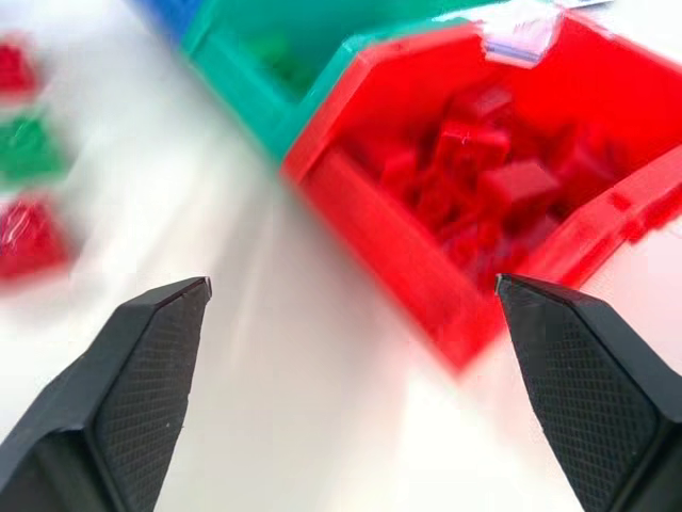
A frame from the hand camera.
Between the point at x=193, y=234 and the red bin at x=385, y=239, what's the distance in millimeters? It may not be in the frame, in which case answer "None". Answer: 106 millimetres
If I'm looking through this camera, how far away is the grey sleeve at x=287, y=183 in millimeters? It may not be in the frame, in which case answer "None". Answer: None
